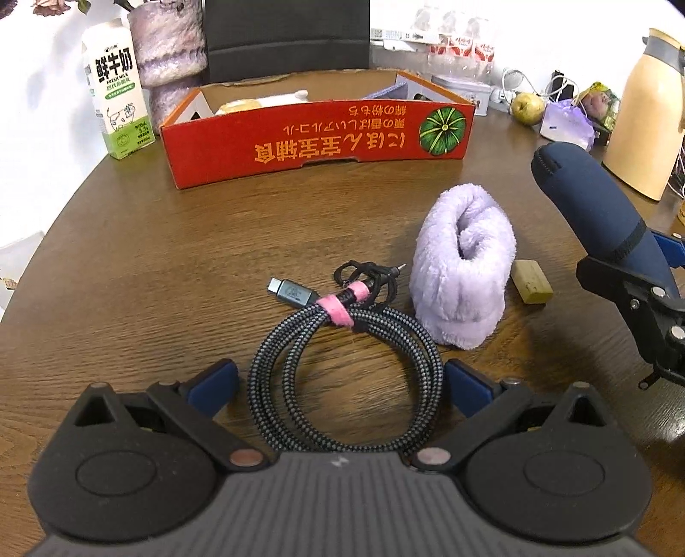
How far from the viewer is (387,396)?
0.478ft

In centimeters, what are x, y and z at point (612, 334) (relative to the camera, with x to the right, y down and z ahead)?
(19.3, 3.5, 16.4)

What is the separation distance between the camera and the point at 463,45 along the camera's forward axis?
1.512 ft

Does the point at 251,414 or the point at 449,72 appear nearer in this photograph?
the point at 251,414

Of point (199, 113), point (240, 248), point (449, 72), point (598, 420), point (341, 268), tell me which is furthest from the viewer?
point (449, 72)

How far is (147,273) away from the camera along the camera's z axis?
205 mm

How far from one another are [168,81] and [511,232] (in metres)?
0.491

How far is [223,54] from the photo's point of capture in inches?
14.30

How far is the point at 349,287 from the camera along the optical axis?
163mm

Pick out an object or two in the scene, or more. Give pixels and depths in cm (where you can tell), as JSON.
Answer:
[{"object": "red box", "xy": [317, 142], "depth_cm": 28.6}, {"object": "wooden bench", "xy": [531, 282], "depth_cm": 18.1}, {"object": "coiled cable", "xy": [342, 368]}, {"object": "lilac towel roll", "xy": [464, 269], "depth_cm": 13.1}]

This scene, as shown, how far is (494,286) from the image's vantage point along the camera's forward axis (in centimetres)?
12.7

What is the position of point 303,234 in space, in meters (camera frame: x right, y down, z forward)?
(-0.028, -0.038, 0.232)

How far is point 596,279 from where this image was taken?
0.385 ft

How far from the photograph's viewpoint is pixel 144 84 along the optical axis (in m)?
0.347

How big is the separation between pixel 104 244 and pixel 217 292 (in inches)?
5.90

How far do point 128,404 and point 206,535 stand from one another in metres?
0.061

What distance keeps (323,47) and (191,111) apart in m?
0.228

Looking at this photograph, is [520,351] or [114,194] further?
[114,194]
